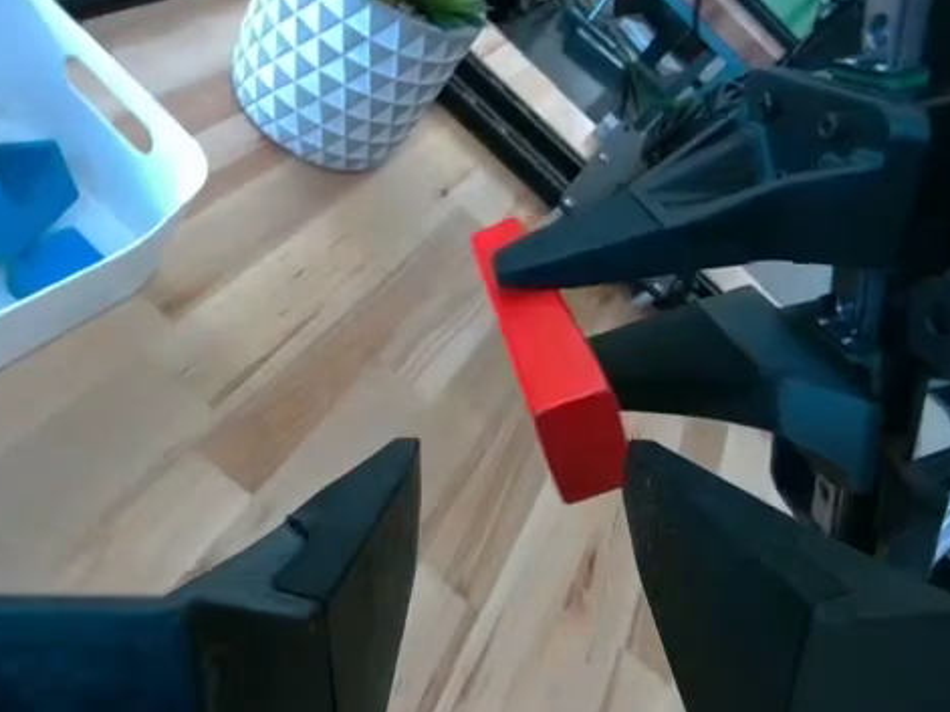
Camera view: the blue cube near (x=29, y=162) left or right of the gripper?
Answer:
Hmm, left.
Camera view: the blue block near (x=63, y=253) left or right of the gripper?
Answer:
Hmm, left.
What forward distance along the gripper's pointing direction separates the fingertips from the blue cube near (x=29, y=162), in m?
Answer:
0.225 metres from the fingertips.
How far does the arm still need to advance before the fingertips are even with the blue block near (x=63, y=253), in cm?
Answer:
19.7 centimetres more.
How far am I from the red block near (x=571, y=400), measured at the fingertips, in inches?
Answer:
It measures 0.6 inches.
